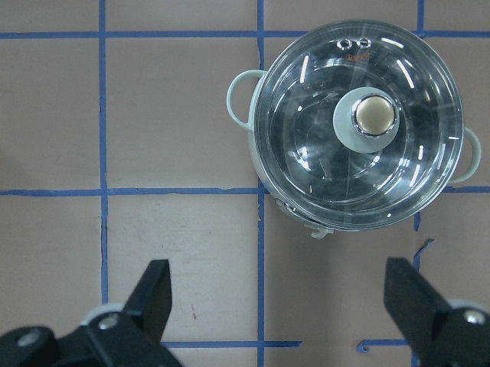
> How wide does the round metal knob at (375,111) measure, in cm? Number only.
3.8
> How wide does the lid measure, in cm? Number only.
23.5
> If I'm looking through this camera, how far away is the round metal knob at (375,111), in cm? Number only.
34.5
